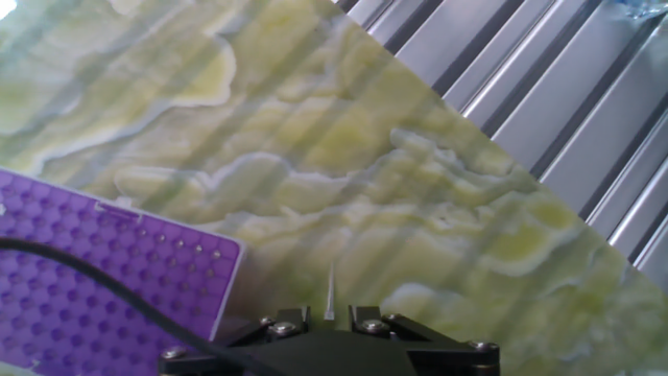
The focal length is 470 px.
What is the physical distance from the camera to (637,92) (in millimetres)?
312

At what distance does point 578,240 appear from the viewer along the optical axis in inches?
11.45

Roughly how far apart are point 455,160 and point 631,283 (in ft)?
0.432

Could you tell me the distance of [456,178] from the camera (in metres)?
0.288

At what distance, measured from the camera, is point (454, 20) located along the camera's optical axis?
30.6cm

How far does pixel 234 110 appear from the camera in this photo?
0.920 ft

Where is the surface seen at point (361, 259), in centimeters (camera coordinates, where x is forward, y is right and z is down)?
(27.5, 1.4, 4.4)

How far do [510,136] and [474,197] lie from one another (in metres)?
0.048

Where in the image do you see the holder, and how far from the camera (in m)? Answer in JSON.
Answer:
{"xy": [94, 282], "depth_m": 0.216}

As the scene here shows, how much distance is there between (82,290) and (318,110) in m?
0.157

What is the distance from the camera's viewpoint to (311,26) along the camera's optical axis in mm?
293

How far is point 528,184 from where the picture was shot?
293 millimetres

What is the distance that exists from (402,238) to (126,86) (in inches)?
7.25

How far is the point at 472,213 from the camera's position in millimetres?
286

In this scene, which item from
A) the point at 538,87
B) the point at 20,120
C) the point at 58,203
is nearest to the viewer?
the point at 58,203

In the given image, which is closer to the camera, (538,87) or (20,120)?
(20,120)

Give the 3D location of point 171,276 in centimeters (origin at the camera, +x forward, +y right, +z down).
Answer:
(22.0, -7.7, 4.3)

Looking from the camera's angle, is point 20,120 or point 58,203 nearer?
point 58,203
